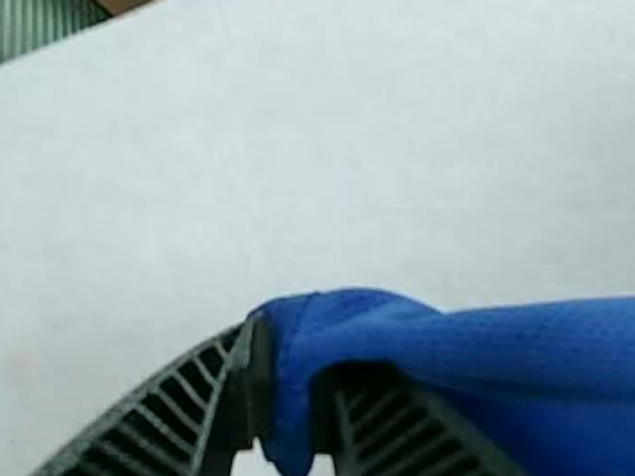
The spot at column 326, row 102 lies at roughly 326 mm from the camera.
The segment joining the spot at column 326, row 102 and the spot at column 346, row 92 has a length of 9 mm.
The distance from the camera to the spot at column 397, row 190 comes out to 302 mm.
